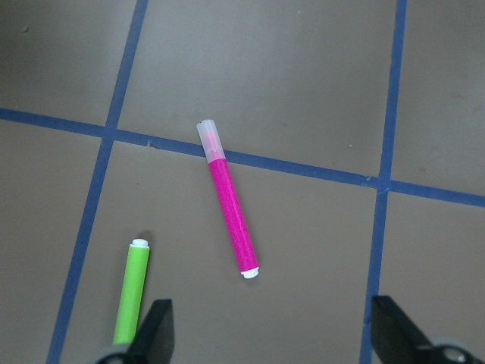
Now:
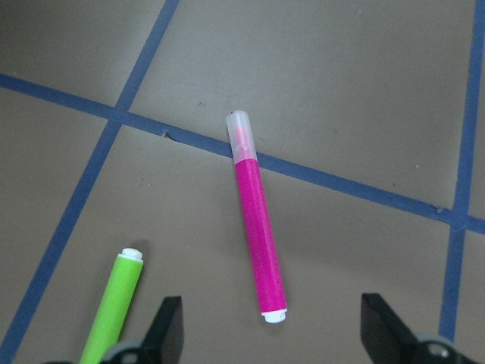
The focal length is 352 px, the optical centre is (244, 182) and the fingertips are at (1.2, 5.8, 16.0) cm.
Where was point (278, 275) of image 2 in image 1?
[250, 244]
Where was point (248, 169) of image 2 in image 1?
[219, 167]
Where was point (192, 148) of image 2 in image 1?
[172, 153]
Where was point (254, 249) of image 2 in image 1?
[230, 227]
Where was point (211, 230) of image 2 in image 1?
[197, 216]
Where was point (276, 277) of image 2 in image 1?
[249, 246]
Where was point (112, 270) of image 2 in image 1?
[127, 256]
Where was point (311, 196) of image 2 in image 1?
[269, 180]
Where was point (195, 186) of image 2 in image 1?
[179, 184]
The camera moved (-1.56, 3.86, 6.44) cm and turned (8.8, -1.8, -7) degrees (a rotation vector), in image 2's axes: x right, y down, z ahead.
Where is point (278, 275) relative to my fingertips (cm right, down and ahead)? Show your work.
Match in image 1: (250, 244)
Lens distortion: small
Corrected for the turn = (250, 244) rotated by (-8.8, 1.8, 7) degrees = (250, 303)
Parallax in x = 250 - 278 = -28 px
Pixels from centre = 250 - 244 = 6 px
Depth = (focal length * move right - pixels from centre * move ahead) / parallax = (352 * (-1.56) - 6 * 6.44) / (-28) = (-549.12 - 38.64) / (-28) = -587.76 / (-28) = 21.0 cm
Right of the camera = (x - centre x) * depth / focal length = (278 - 244) * 21.0 / 352 = 2.0 cm
Down from the camera = (y - centre y) * depth / focal length = (275 - 182) * 21.0 / 352 = 5.5 cm
From the fingertips = (right, down, depth) - fingertips = (2.0, 5.5, 21.0) - (1.2, 5.8, 16.0) = (0.8, -0.3, 5.0) cm
Between the fingers? no
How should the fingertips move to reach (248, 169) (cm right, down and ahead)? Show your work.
Match in image 1: (219, 167)
Lens distortion: small
Corrected for the turn = (219, 167) rotated by (-8.8, 1.8, 7) degrees = (229, 219)
Parallax in y = 219 - 169 = 50 px
Pixels from centre = 219 - 182 = 37 px
Depth = (focal length * move down - pixels from centre * move ahead) / parallax = (352 * 3.86 - 37 * 6.44) / 50 = (1358.72 - 238.28) / 50 = 1120.44 / 50 = 22.4 cm
Right of the camera = (x - centre x) * depth / focal length = (248 - 244) * 22.4 / 352 = 0.3 cm
Down from the camera = (y - centre y) * depth / focal length = (169 - 182) * 22.4 / 352 = -0.8 cm
From the fingertips = (right, down, depth) - fingertips = (0.3, -0.8, 22.4) - (1.2, 5.8, 16.0) = (-0.9, -6.6, 6.4) cm
Between the fingers? no
